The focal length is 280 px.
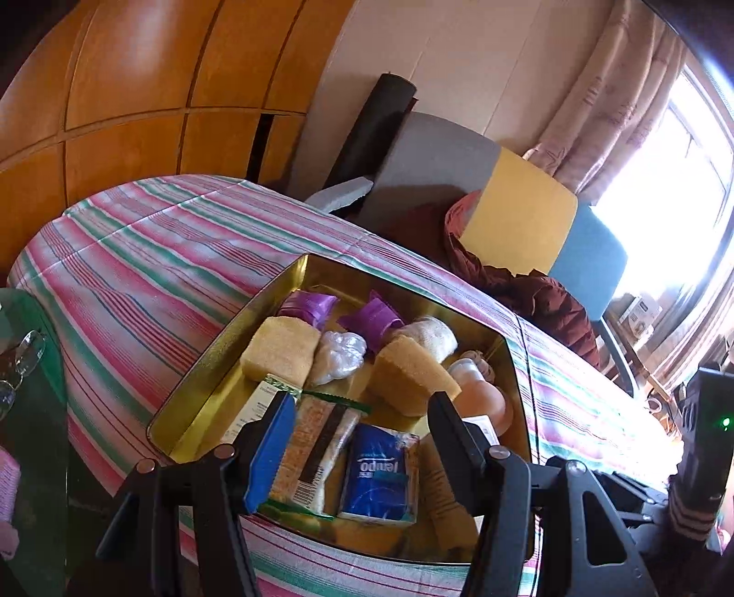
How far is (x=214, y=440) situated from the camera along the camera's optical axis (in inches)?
7.08

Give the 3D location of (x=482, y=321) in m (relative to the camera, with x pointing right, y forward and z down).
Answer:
(0.202, 0.437, 0.003)

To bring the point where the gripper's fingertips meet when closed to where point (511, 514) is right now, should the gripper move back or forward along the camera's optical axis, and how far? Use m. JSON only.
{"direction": "back", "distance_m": 0.082}

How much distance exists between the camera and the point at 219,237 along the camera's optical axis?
1.251ft

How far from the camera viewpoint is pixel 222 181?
54.6 centimetres

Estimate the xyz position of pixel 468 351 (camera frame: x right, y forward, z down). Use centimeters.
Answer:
(13.4, 33.1, 3.9)

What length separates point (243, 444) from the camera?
0.08 meters

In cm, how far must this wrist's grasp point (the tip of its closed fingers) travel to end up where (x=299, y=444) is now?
8.1

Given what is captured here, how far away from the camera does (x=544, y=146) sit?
0.84 metres

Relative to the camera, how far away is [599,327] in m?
0.91

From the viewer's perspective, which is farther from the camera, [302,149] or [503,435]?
[302,149]

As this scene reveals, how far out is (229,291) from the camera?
0.30 metres

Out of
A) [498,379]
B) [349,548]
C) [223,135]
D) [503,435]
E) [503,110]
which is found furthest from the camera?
[503,110]

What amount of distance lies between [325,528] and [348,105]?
1446mm

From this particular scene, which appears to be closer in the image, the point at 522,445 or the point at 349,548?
the point at 349,548

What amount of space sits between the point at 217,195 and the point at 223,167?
0.48 meters

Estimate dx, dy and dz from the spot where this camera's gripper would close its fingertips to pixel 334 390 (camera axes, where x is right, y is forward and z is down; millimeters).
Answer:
(-24, 124, 30)

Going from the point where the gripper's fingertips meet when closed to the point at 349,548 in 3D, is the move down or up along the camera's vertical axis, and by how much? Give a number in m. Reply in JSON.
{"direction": "down", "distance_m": 0.085}

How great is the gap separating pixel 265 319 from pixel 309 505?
18.4 cm

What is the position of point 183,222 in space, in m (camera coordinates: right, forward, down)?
(-0.293, 0.379, -0.160)

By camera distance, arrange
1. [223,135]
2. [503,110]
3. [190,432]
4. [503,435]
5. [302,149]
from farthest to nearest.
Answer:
[302,149] → [503,110] → [223,135] → [503,435] → [190,432]

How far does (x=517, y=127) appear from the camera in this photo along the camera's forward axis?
883 millimetres

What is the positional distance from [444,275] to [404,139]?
694mm

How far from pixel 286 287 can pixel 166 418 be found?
193 millimetres

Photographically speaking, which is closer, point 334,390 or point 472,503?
point 472,503

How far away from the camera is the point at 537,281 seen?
25.58 inches

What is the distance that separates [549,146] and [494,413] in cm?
122.6
